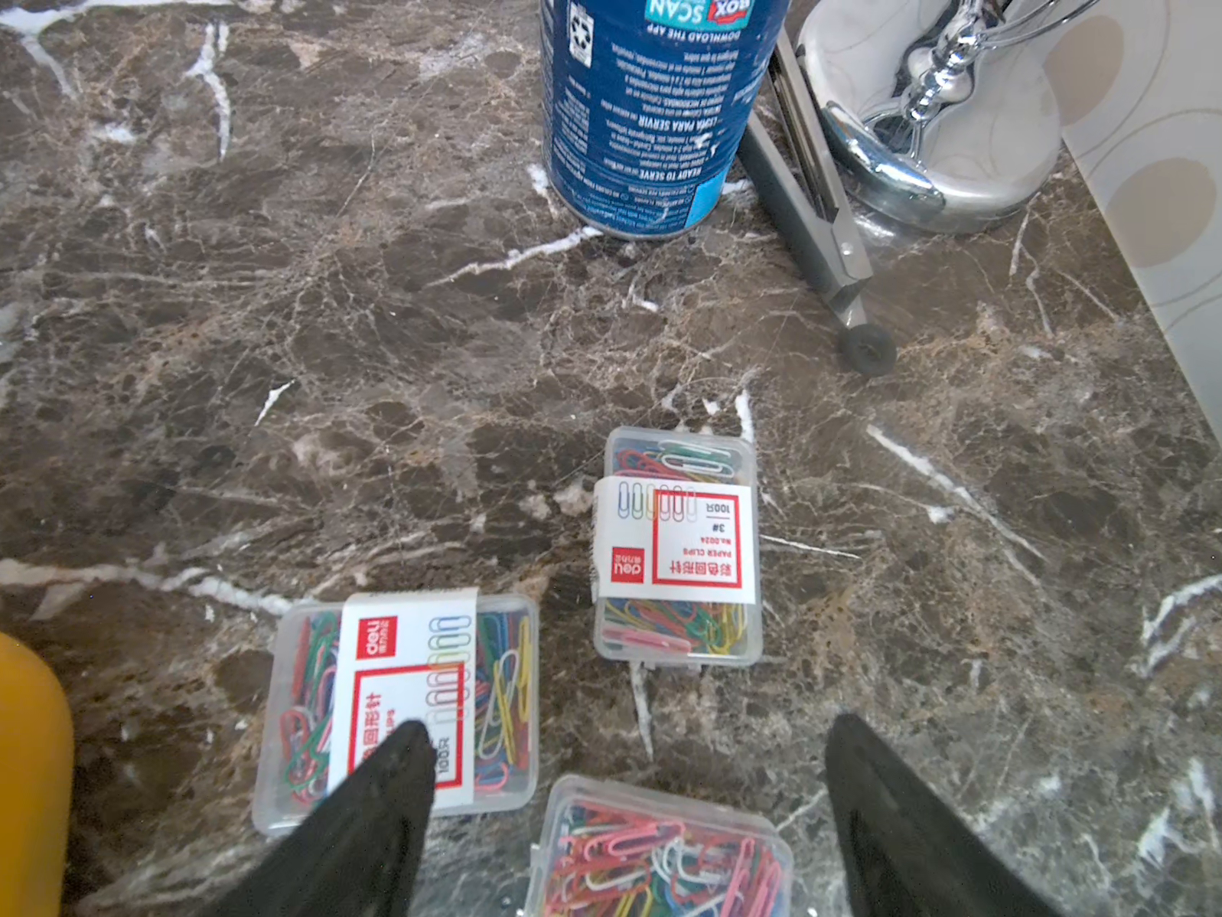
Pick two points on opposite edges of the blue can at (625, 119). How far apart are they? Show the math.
Real size ≈ 7.6 cm
Edge pixels: (545, 119), (747, 119)
Apparent size = 747 - 545 = 202 px
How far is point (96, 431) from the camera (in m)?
0.168
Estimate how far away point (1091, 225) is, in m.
0.275
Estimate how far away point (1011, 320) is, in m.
0.246
